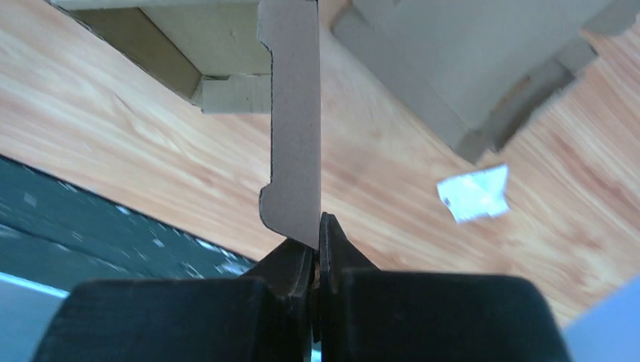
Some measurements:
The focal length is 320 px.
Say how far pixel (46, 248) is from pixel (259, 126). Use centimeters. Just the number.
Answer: 22.7
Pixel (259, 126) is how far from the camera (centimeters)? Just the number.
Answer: 26.0
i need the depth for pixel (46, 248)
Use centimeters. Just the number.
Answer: 29.0
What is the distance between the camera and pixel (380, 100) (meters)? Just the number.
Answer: 0.259
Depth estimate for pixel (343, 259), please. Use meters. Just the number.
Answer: 0.087
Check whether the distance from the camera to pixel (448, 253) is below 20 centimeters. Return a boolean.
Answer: False
